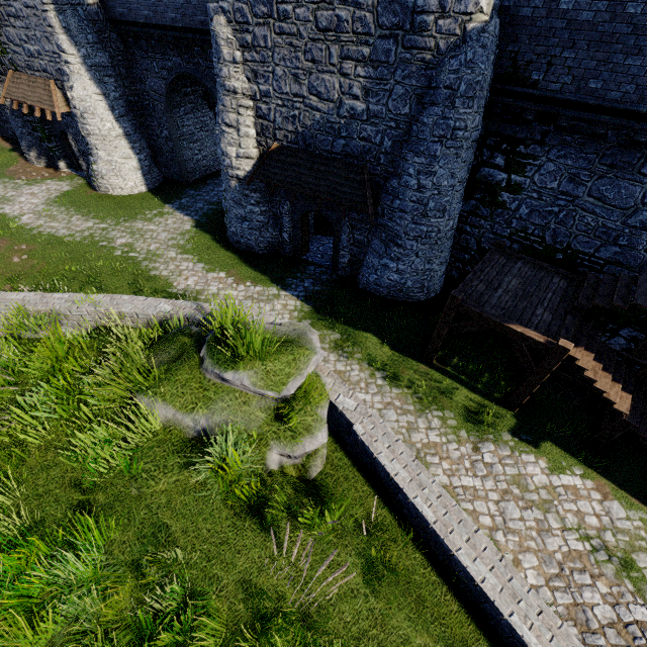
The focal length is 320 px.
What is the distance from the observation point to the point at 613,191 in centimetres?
1018

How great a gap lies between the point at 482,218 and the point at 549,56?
17.0 ft

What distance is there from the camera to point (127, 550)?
3947 mm

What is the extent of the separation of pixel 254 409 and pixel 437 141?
10161 mm

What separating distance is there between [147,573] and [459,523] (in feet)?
12.7

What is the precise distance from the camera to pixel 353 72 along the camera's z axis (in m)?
10.7

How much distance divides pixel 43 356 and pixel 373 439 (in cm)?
610

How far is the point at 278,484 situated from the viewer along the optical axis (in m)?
4.61

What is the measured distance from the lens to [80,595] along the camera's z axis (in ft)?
11.6

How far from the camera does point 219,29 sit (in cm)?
1189

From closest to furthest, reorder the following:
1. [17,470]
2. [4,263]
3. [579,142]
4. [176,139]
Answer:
[17,470] < [579,142] < [4,263] < [176,139]

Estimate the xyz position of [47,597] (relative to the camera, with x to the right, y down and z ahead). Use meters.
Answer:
(-2.90, 2.88, 3.40)

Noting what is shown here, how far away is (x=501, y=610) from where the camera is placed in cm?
374

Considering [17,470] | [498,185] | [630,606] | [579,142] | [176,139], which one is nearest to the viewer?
[17,470]

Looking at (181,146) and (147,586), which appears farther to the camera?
(181,146)

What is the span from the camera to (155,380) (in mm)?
5113

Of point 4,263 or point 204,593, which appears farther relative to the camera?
point 4,263

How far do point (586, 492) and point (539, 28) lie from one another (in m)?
12.9

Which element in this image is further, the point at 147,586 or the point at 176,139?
the point at 176,139

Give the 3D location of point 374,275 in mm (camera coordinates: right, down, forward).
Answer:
(2244, -2111, 14219)

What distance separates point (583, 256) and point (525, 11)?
7.73 meters

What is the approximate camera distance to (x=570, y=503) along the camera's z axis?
28.3ft

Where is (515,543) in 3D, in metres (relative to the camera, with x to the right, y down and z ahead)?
(4.72, 5.42, 7.97)
